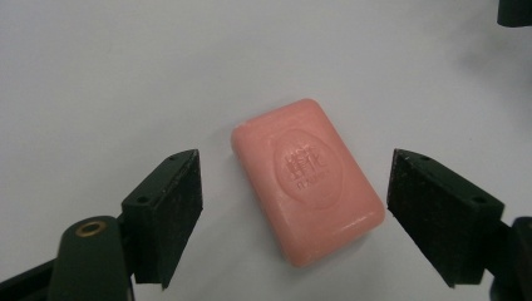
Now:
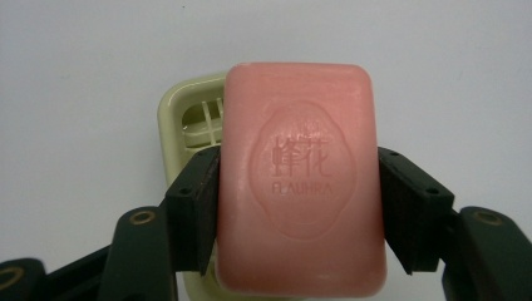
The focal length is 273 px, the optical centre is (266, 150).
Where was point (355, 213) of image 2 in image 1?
moved
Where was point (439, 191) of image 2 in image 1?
on the gripper
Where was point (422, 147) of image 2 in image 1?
[62, 134]
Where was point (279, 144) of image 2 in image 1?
moved
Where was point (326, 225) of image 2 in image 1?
moved
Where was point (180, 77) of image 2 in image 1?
out of view
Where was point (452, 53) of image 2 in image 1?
[101, 30]
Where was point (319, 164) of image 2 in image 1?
moved
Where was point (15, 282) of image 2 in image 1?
on the gripper
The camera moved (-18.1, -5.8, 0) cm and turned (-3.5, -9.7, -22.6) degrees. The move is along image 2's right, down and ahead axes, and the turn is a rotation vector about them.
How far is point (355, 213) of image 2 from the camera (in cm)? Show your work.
Same point in image 1: it moved, so can't triangulate
Depth ≈ 8.0 cm
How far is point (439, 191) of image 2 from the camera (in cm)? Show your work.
Same point in image 1: it moves with the camera, so can't triangulate
Depth ≈ 6.9 cm
